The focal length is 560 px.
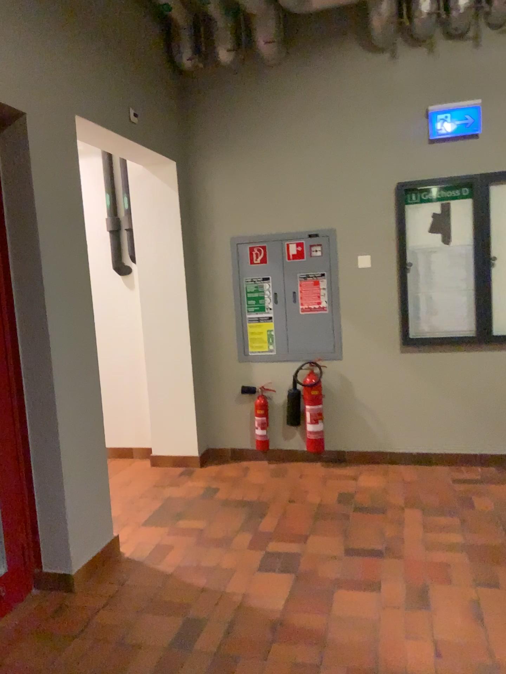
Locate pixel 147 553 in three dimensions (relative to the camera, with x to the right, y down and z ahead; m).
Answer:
(-0.55, 1.18, 2.95)

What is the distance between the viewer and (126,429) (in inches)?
183

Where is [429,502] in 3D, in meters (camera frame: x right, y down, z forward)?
(1.06, 1.04, 3.34)

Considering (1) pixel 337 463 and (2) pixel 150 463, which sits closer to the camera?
(1) pixel 337 463

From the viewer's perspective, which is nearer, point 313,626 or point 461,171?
point 313,626

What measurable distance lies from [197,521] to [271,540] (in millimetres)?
507

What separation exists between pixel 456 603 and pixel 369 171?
9.00ft

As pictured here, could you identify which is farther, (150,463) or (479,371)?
(150,463)

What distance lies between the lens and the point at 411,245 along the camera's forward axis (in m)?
3.88

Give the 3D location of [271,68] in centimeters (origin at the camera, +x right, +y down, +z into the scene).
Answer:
(14, -186, 399)

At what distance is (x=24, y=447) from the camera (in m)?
2.62

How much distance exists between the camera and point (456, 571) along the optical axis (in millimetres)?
2598

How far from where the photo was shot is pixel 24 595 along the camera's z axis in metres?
2.54

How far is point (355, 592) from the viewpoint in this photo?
2.47 m

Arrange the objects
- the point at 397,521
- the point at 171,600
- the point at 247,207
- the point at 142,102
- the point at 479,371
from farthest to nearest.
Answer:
the point at 247,207 → the point at 479,371 → the point at 142,102 → the point at 397,521 → the point at 171,600

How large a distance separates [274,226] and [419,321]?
125 centimetres

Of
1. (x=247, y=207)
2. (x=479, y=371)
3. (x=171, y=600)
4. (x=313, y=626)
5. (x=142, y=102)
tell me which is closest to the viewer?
(x=313, y=626)

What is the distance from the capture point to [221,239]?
425cm

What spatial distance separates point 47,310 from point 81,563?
1.27 metres

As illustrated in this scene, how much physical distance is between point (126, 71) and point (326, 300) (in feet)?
6.57

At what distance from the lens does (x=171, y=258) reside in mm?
4176

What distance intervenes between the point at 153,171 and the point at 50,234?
1.66m

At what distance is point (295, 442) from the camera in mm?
4238
